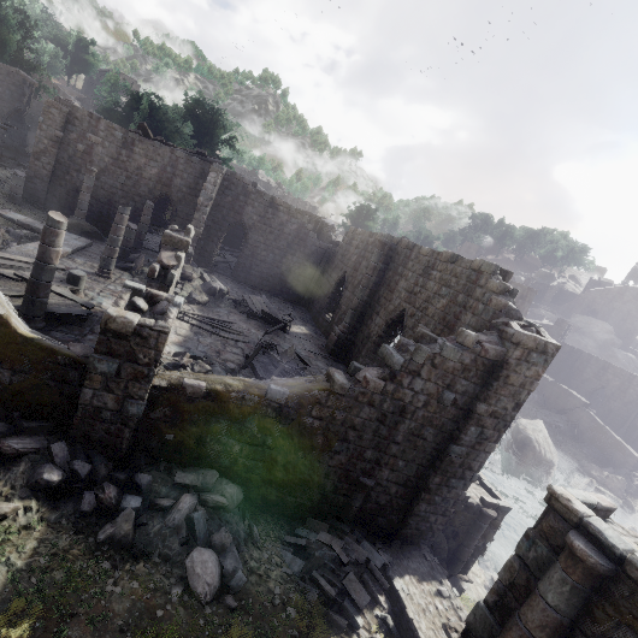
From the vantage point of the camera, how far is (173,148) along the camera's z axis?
25.2 metres

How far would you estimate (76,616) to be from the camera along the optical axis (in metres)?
6.10

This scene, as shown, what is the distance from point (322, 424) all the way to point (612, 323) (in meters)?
84.9

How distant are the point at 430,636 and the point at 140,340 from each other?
973 cm

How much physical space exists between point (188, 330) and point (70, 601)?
10122mm

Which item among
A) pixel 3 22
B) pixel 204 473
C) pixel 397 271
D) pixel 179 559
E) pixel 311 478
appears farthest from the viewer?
pixel 3 22

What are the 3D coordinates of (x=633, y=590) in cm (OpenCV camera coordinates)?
(466, 404, 600)

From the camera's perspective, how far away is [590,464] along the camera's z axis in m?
33.6

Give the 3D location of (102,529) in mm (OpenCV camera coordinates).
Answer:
(-4358, 4226, 7474)

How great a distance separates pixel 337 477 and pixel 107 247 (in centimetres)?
1370

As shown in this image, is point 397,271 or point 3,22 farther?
point 3,22

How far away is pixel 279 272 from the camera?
2883 centimetres

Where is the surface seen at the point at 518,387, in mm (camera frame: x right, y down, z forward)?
(5449, 1872, 10946)

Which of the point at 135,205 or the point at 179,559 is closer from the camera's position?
the point at 179,559

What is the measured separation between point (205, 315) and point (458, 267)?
424 inches

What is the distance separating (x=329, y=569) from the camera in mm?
9737

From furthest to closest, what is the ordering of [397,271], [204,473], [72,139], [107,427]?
[72,139] > [397,271] > [204,473] > [107,427]

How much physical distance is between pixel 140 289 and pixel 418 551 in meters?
11.0

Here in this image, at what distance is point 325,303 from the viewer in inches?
1010

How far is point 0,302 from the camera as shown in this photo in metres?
8.03

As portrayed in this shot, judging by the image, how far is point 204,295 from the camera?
19.8 m

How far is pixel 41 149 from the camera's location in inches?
890

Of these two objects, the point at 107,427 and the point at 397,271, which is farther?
the point at 397,271
